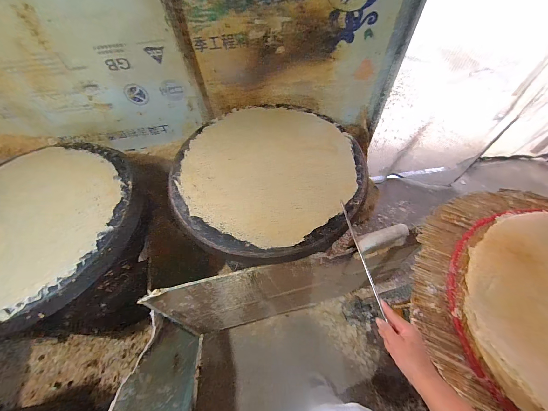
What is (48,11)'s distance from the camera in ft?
2.202

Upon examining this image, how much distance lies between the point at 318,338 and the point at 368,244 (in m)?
0.694

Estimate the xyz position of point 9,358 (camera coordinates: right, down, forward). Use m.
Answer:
(-1.015, 0.585, 0.886)

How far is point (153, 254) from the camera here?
810mm

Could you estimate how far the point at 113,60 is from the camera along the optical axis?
2.603ft

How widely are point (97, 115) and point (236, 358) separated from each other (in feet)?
4.077

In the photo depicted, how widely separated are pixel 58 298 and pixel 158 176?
42.6 cm

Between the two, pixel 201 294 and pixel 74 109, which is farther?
pixel 74 109

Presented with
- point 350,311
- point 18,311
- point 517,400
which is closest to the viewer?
point 517,400

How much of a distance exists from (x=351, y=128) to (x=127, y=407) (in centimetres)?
131.0

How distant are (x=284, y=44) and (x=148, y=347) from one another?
1137mm

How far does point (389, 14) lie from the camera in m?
0.797

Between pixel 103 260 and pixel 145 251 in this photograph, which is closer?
pixel 103 260

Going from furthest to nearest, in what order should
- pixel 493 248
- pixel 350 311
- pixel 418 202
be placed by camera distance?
pixel 418 202 > pixel 350 311 > pixel 493 248

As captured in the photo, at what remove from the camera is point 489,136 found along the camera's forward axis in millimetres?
1245

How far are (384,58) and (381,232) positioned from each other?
0.691m

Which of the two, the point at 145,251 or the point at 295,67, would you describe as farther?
the point at 295,67

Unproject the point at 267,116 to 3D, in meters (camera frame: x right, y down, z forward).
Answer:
(-0.024, -0.338, 0.882)

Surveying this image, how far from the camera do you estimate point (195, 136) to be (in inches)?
32.89

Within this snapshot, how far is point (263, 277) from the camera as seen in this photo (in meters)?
0.745

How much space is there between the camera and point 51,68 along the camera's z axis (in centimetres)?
80.5

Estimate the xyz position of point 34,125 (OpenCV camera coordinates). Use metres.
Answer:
(-1.013, -0.339, 0.976)

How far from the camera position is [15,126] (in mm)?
955
